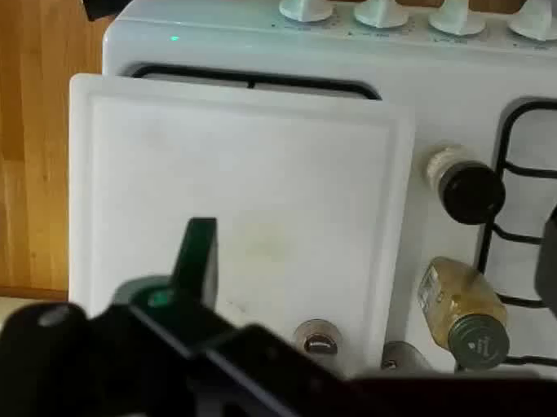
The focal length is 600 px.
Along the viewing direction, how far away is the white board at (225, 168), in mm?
498
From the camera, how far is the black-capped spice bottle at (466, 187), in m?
0.466
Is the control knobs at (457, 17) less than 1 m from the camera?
Yes
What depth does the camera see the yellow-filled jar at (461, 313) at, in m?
0.461
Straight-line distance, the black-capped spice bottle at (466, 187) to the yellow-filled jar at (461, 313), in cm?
9.6
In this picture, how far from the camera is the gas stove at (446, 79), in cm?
50.9
